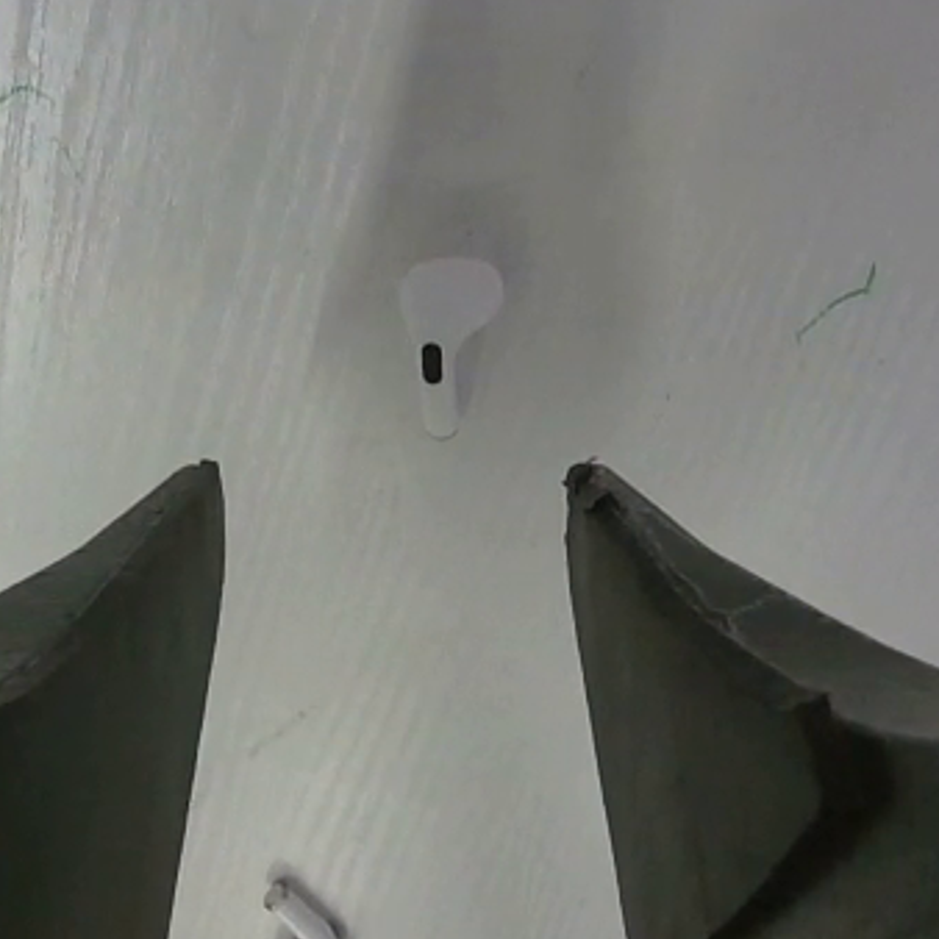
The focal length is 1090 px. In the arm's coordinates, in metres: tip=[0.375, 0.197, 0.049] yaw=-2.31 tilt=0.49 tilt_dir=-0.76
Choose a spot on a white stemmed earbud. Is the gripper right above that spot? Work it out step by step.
White stemmed earbud: at (443, 343)
Spot straight below the gripper: (393, 375)
Gap right in the picture ≈ 0.009 m
Gap up in the picture ≈ 0.008 m
Picture right, in the arm's axes = (cos(yaw), sin(yaw)) = (cos(-2.31), sin(-2.31)) = (-0.674, -0.739)
Picture up, in the arm's axes = (-sin(yaw), cos(yaw)) = (0.739, -0.674)
Move = gap right · picture right + gap up · picture up = 0.009 · (-0.674, -0.739) + 0.008 · (0.739, -0.674) = (0.000, -0.012) m
Target = tip + move = (0.375, 0.197) + (0.000, -0.012) = (0.375, 0.185) m
Length of the move = √(0.000² + (-0.012)²) = 0.012 m
Lined up (within 0.02 m)? 0.012 < 0.02, so yes
